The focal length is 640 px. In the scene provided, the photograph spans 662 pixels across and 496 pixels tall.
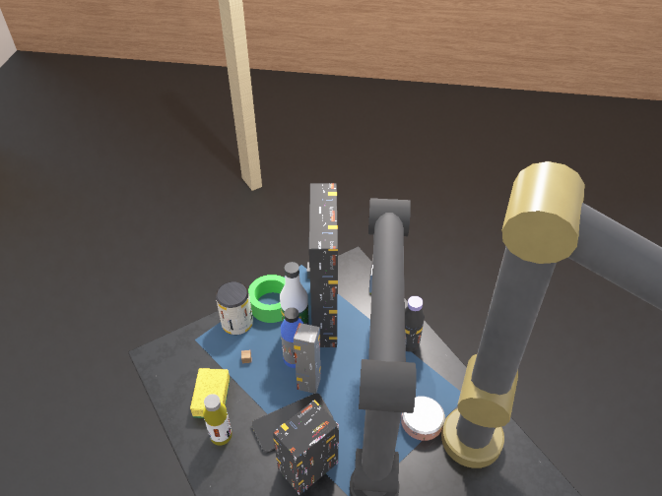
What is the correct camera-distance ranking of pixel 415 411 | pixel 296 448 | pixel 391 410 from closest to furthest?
pixel 391 410
pixel 296 448
pixel 415 411

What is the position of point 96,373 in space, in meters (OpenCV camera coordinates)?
(-0.832, 0.445, 2.238)

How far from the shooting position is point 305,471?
3.838ft

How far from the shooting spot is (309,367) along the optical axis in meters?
1.30

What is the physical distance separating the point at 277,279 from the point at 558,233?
841mm

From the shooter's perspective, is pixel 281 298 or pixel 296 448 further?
pixel 281 298

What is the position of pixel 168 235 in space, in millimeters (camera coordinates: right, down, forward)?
(-690, -52, 2704)

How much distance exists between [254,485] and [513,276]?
67.1 centimetres

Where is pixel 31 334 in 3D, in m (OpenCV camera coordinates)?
(-1.122, 0.323, 2.353)

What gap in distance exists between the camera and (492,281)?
8.293ft

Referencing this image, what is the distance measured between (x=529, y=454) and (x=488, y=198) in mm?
1725

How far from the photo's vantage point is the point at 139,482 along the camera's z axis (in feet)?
6.46

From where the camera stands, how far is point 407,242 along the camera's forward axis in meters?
2.67

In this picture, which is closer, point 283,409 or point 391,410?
point 391,410

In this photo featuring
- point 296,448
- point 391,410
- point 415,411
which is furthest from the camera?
point 415,411

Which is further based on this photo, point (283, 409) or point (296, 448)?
point (283, 409)

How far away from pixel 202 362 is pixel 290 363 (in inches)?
7.81

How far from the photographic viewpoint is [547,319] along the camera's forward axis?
240.4 centimetres

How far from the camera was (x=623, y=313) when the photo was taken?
242.3cm

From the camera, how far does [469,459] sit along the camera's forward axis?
1237 millimetres

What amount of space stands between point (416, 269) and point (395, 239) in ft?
4.74

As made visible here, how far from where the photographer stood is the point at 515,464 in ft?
4.15

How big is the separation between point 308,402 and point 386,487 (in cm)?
27.8
